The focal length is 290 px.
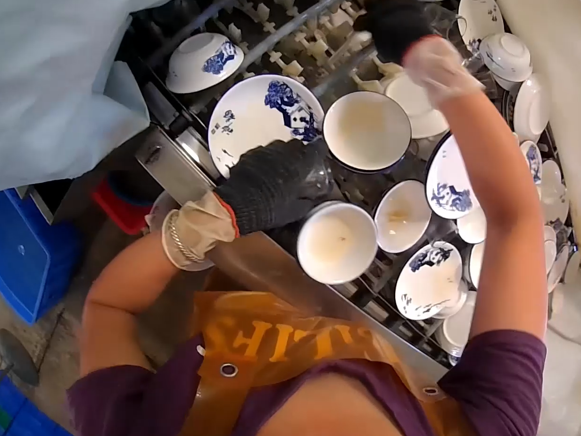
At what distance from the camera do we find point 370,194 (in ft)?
1.444

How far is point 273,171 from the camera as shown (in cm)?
29.8

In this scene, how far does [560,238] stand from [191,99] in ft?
3.459

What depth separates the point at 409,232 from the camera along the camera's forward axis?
452mm

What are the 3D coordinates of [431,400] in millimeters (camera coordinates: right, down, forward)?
(107, 154, 183)

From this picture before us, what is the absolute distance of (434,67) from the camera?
0.809ft

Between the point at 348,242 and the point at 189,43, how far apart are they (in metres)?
0.352

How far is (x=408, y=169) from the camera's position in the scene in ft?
1.389

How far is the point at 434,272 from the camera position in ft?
1.593

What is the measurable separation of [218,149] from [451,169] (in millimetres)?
342

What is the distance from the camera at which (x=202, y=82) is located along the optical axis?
0.315 meters

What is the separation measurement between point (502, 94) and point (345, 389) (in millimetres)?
557

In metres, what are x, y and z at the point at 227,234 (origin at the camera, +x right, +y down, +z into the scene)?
(-0.063, 0.017, 0.283)

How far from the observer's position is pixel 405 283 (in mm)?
474

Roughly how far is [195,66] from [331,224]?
28.2cm

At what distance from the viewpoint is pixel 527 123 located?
1.301ft

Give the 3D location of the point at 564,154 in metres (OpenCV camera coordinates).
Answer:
(0.666, -0.152, 0.463)
